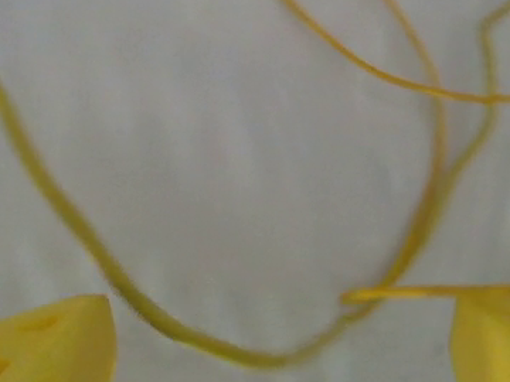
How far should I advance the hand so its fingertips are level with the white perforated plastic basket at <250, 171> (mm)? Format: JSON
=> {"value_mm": 55}
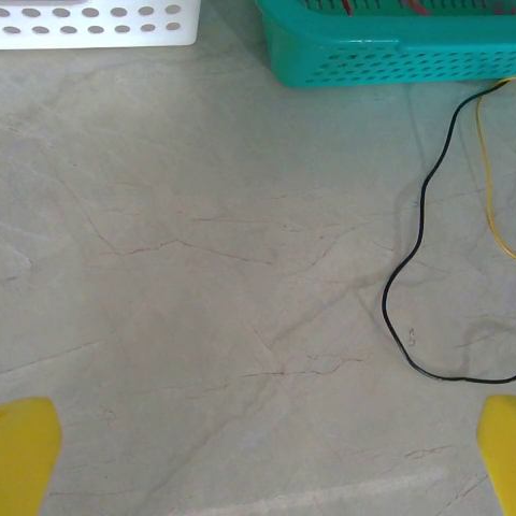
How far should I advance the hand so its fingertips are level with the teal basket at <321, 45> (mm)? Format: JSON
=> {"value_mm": 133}
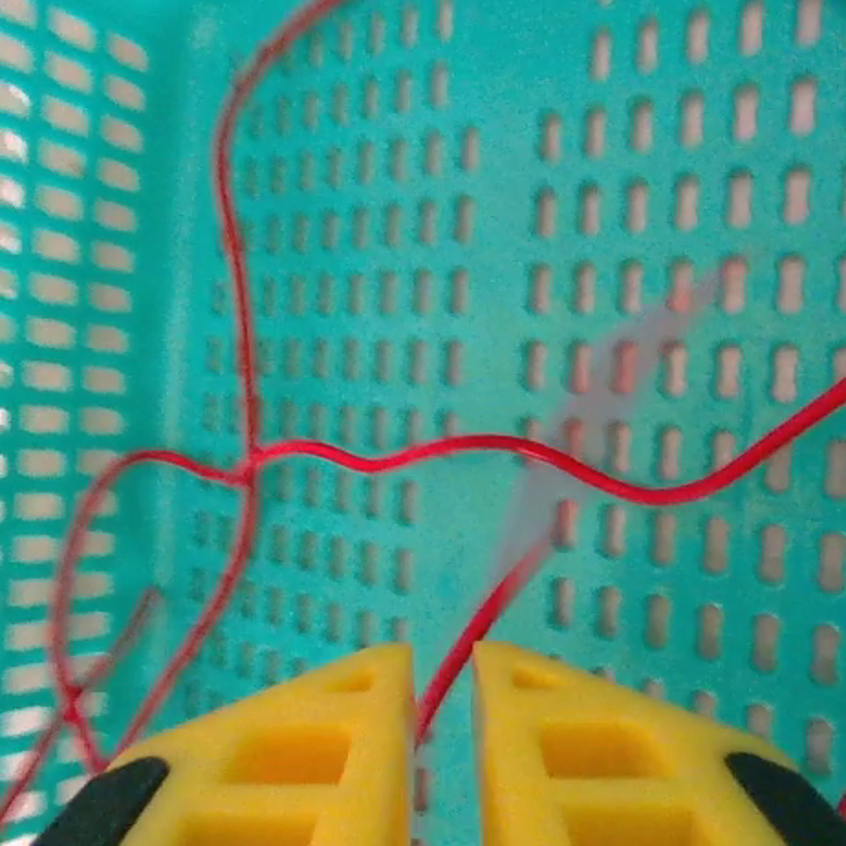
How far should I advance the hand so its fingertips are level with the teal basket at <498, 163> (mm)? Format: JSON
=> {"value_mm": 86}
